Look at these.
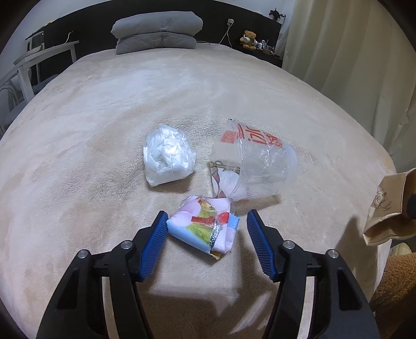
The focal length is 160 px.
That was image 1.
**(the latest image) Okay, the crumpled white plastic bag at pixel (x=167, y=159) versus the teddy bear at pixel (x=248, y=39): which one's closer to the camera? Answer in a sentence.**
Out of the crumpled white plastic bag at pixel (x=167, y=159) and the teddy bear at pixel (x=248, y=39), closest to the camera is the crumpled white plastic bag.

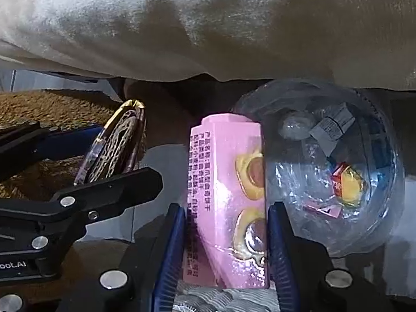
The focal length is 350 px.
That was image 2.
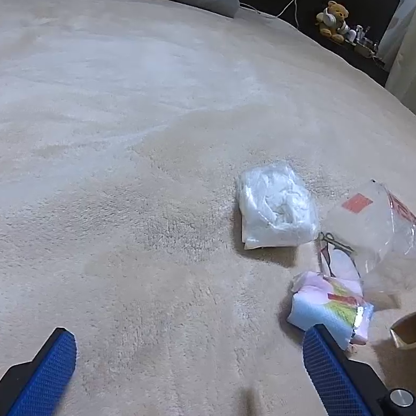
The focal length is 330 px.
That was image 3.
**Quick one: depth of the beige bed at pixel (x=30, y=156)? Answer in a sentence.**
The beige bed at pixel (x=30, y=156) has a depth from the camera of 197 mm.

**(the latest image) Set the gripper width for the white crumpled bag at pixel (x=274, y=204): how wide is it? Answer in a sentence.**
The white crumpled bag at pixel (x=274, y=204) measures 48 mm across.

